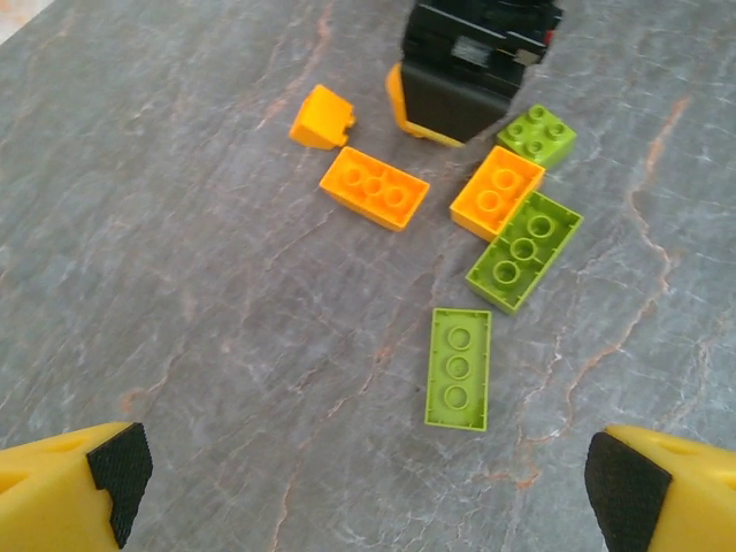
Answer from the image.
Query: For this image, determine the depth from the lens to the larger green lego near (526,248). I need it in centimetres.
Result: 25.3 centimetres
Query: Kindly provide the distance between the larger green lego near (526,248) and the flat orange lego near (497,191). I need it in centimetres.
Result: 3.7 centimetres
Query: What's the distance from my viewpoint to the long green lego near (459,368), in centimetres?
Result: 24.8 centimetres
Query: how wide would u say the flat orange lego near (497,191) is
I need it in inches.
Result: 1.2 inches
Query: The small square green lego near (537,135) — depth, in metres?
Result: 0.266 metres
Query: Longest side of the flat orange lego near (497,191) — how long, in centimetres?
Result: 5.1 centimetres
